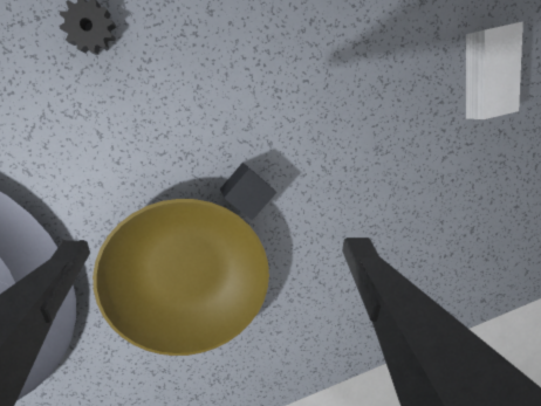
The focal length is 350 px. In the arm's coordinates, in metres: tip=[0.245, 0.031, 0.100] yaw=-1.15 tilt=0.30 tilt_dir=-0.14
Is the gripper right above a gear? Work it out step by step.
Gear: at (80, 21)
Where the gripper would land: (194, 166)
Error right in the image ≈ -0.079 m
Error up in the image ≈ 0.112 m
Image right, in the arm's axes = (cos(yaw), sin(yaw)) = (cos(-1.15), sin(-1.15)) = (0.408, -0.913)
Image up, in the arm's axes = (-sin(yaw), cos(yaw)) = (0.913, 0.408)
Move = error right * image right + error up * image up = -0.079 * (0.408, -0.913) + 0.112 * (0.913, 0.408) = (0.070, 0.118) m
Target = tip + move = (0.245, 0.031) + (0.070, 0.118) = (0.315, 0.149) m
Distance to move = sqrt(0.070^2 + 0.118^2) = 0.137 m
Lined up (within 0.02 m)? 0.137 >= 0.02, so no
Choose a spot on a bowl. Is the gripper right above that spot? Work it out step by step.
Bowl: at (180, 277)
Where the gripper would land: (194, 166)
Error right in the image ≈ -0.019 m
Error up in the image ≈ -0.106 m
Image right, in the arm's axes = (cos(yaw), sin(yaw)) = (cos(-1.15), sin(-1.15)) = (0.408, -0.913)
Image up, in the arm's axes = (-sin(yaw), cos(yaw)) = (0.913, 0.408)
Move = error right * image right + error up * image up = -0.019 * (0.408, -0.913) + (-0.106) * (0.913, 0.408) = (-0.105, -0.026) m
Target = tip + move = (0.245, 0.031) + (-0.105, -0.026) = (0.140, 0.005) m
Distance to move = sqrt((-0.105)^2 + (-0.026)^2) = 0.108 m
Lined up (within 0.02 m)? 0.108 >= 0.02, so no
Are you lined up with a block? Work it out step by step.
Block: at (247, 191)
Where the gripper would land: (194, 166)
Error right in the image ≈ 0.041 m
Error up in the image ≈ -0.016 m
Image right, in the arm's axes = (cos(yaw), sin(yaw)) = (cos(-1.15), sin(-1.15)) = (0.408, -0.913)
Image up, in the arm's axes = (-sin(yaw), cos(yaw)) = (0.913, 0.408)
Move = error right * image right + error up * image up = 0.041 * (0.408, -0.913) + (-0.016) * (0.913, 0.408) = (0.002, -0.044) m
Target = tip + move = (0.245, 0.031) + (0.002, -0.044) = (0.247, -0.013) m
Distance to move = sqrt(0.002^2 + (-0.044)^2) = 0.044 m
Lined up (within 0.02 m)? 0.044 >= 0.02, so no
